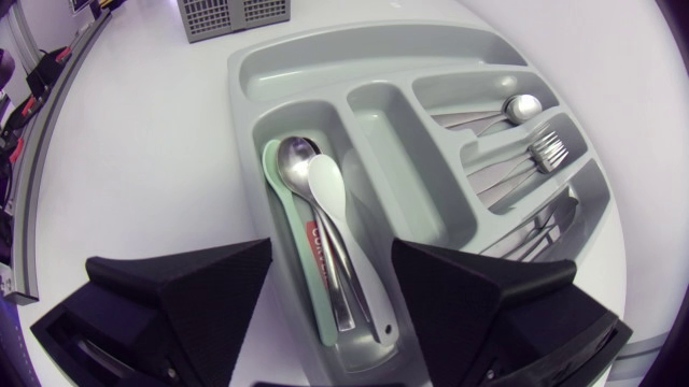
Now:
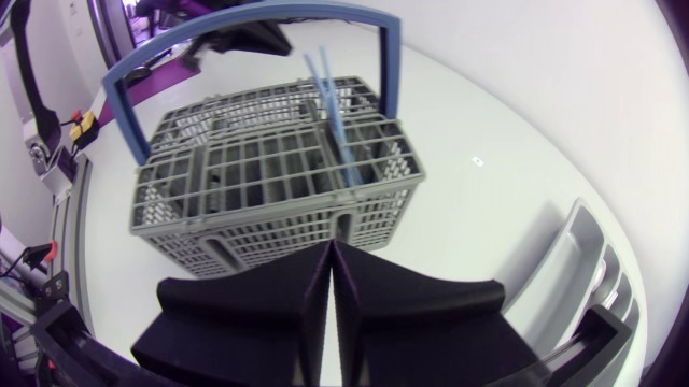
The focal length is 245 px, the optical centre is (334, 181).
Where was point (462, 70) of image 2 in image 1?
out of view
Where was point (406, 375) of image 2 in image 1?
on the gripper
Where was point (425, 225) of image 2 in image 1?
[318, 12]
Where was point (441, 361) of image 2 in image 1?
on the gripper
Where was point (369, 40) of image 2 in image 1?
out of view
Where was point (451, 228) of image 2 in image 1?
[340, 17]
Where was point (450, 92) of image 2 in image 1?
out of view
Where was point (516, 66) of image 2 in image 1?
out of view
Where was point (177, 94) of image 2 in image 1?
out of view
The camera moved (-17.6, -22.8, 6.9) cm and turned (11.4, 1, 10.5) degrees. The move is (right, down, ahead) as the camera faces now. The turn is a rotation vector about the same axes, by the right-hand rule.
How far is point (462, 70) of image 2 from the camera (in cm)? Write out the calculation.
Same point in image 1: out of view, so can't triangulate
Estimated depth: about 53.7 cm
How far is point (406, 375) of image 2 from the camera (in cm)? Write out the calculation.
Same point in image 1: it moves with the camera, so can't triangulate
Estimated depth: about 2.9 cm
